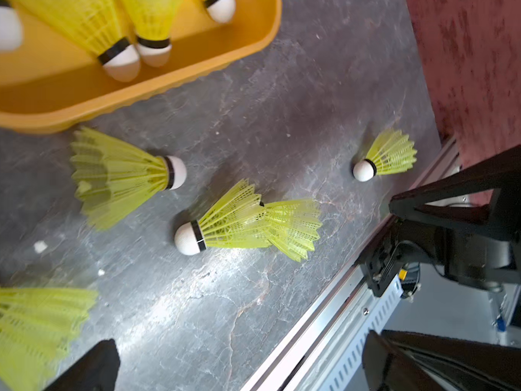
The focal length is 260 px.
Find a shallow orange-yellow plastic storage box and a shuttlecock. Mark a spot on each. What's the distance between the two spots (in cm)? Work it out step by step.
Shallow orange-yellow plastic storage box: at (35, 89), depth ≈ 17.9 cm
Shuttlecock: at (391, 154), depth ≈ 35.6 cm
Gap across the image ≈ 35.1 cm
Depth gap = 35.6 − 17.9 = 17.7 cm
Straight-line distance = √(gap across the image² + depth gap²) = √(35.1² + 17.7²) = 39.3 cm
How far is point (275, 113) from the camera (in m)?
0.299
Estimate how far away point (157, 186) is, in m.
0.201
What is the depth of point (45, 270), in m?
0.183
